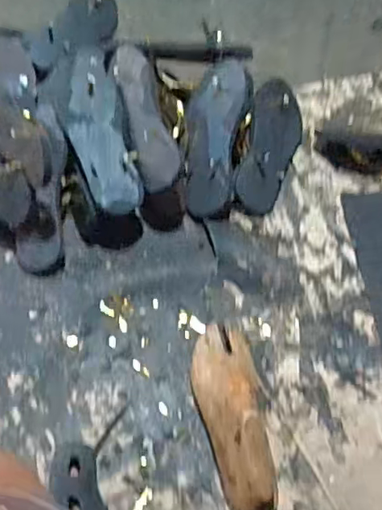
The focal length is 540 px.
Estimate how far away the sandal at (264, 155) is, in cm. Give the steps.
Edge pixels: (286, 82), (255, 216)
True span ≈ 21.1 cm
Span in pixels = √((286 - 255)² + (216 - 82)²) = 138 px
Depth = focal length · true span / span in pixels = 540 · 21.1 / 138 = 82.6 cm
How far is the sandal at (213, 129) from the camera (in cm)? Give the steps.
Edge pixels: (227, 60), (195, 218)
True span ≈ 24.3 cm
Span in pixels = √((227 - 195)² + (218 - 60)²) = 161 px
Depth = focal length · true span / span in pixels = 540 · 24.3 / 161 = 81.5 cm
